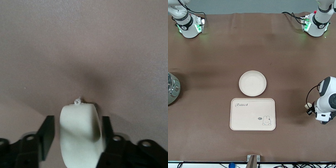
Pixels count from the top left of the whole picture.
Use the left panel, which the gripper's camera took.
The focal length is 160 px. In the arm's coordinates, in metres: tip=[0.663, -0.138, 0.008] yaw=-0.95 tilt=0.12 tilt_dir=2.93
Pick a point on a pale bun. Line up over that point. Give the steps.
Pale bun: at (79, 134)
Where the gripper would land: (77, 130)
Gap right in the picture ≈ 0.005 m
Gap up in the picture ≈ 0.007 m (measured in the arm's xy plane; from this camera angle, the point appears below the landing spot)
Picture right, in the arm's axes = (cos(yaw), sin(yaw)) = (cos(-0.95), sin(-0.95)) = (0.582, -0.813)
Picture up, in the arm's axes = (-sin(yaw), cos(yaw)) = (0.813, 0.582)
Move = gap right × picture right + gap up × picture up = 0.005 × (0.582, -0.813) + 0.007 × (0.813, 0.582) = (0.009, 0.000) m
Goal = tip + move = (0.663, -0.138) + (0.009, 0.000) = (0.672, -0.138) m
Distance to move = √(0.009² + 0.000²) = 0.009 m
Lined up before moving (within 0.02 m)? 0.009 < 0.02, so yes
